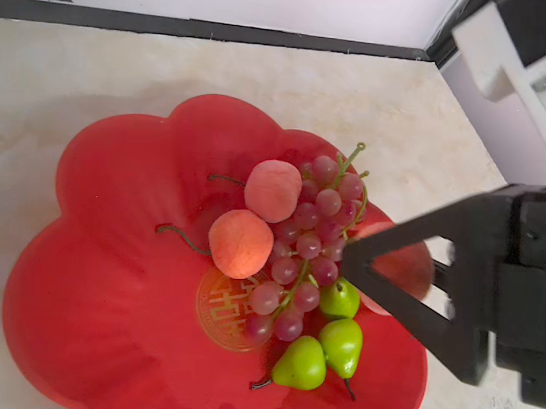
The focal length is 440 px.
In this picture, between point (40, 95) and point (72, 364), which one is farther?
point (40, 95)

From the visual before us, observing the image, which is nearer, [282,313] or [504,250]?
[504,250]

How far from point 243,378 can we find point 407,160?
1.007 feet

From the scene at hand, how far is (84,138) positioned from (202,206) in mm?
93

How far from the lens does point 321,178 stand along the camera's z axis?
33.3 centimetres

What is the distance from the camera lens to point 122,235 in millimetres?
287

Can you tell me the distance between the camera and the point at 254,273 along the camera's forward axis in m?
0.306

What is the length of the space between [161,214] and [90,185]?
0.056 meters

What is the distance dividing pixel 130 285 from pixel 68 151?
80 millimetres

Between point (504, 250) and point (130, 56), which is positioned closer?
point (504, 250)

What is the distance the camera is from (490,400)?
378 millimetres

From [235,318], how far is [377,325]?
102 millimetres

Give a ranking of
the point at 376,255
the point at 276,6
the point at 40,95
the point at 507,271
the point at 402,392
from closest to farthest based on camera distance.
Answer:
the point at 507,271
the point at 376,255
the point at 402,392
the point at 40,95
the point at 276,6

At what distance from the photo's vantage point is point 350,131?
0.467 metres

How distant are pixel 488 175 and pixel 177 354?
0.481 m

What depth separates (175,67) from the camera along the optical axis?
39.1 cm

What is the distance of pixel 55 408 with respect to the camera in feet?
0.812

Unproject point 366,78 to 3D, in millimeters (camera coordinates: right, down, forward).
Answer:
(120, -149, 531)

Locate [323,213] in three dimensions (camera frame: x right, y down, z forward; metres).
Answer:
(0.039, 0.006, 0.314)

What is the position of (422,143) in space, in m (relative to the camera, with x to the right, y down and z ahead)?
(0.193, -0.074, 0.529)

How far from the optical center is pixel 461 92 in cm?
70.0

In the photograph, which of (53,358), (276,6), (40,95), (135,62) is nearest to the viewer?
(53,358)

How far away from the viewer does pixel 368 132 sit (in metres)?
0.482
